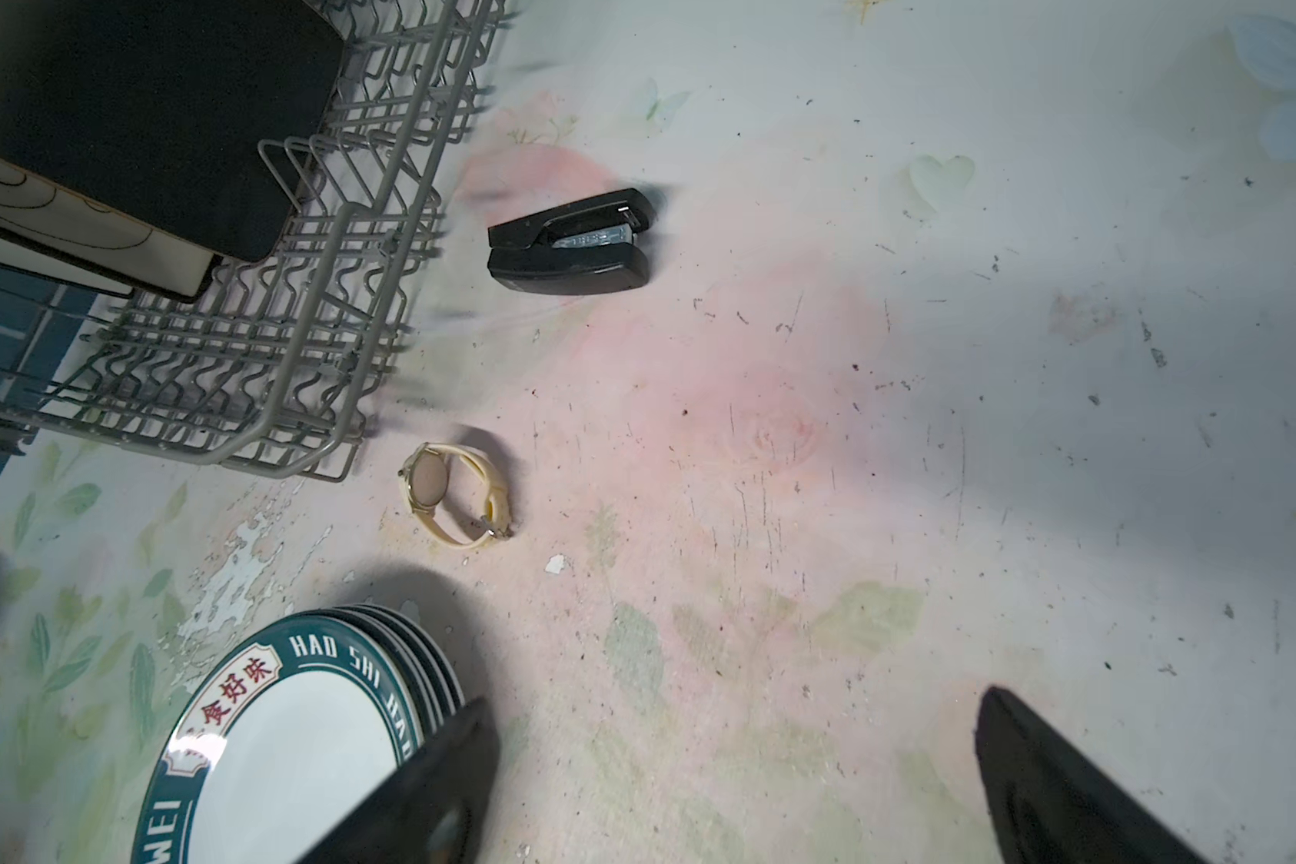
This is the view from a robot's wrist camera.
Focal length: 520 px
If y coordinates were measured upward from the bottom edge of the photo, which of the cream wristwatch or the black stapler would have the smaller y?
the cream wristwatch
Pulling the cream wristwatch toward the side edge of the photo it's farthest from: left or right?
right
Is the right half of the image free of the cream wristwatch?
yes
